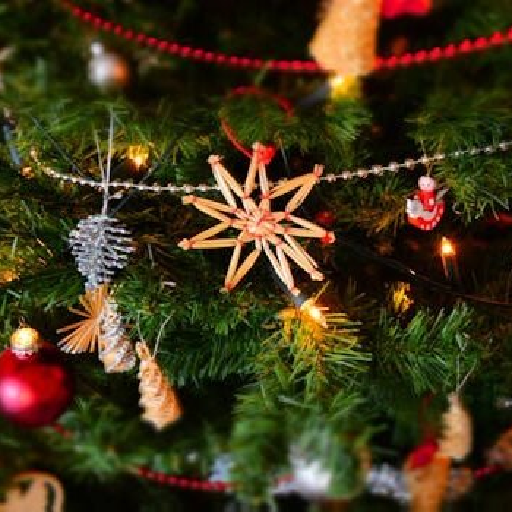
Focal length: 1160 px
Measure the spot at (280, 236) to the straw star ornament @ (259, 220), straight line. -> 1.2in
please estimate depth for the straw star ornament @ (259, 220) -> 29.6in
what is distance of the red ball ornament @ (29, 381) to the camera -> 29.2in
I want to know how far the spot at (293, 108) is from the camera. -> 27.5in
